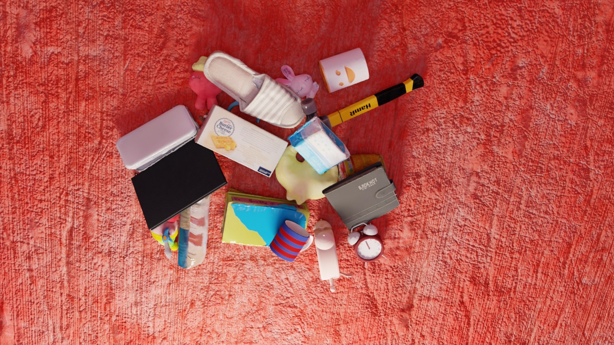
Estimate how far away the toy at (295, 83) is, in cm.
110.3
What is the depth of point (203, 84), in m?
1.07
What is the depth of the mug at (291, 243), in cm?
112.5
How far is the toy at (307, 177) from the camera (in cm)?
115.7
